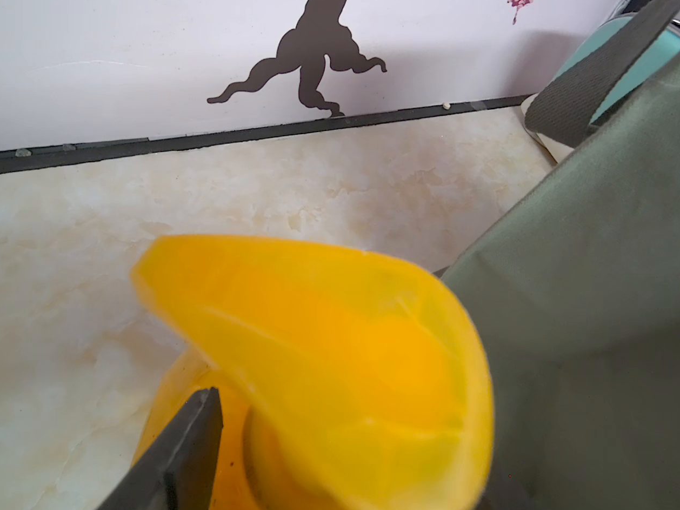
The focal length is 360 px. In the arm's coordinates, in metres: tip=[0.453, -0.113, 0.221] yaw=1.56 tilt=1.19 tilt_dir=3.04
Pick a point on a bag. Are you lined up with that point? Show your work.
Bag: pixel (642, 290)
Where the gripper would land if lowered vertically: (253, 488)
Gap right in the image ≈ 0.173 m
Gap up in the image ≈ 0.064 m
Image right, in the arm's axes = (cos(yaw), sin(yaw)) = (cos(1.56), sin(1.56)) = (0.011, 1.000)
Image up, in the arm's axes = (-sin(yaw), cos(yaw)) = (-1.000, 0.011)
Move = gap right × image right + gap up × image up = 0.173 × (0.011, 1.000) + 0.064 × (-1.000, 0.011) = (-0.062, 0.174) m
New position = tip + move = (0.453, -0.113) + (-0.062, 0.174) = (0.391, 0.061) m
Distance to move = √((-0.062)² + 0.174²) = 0.185 m
Lined up (within 0.02 m)? 0.185 ≥ 0.02, so no
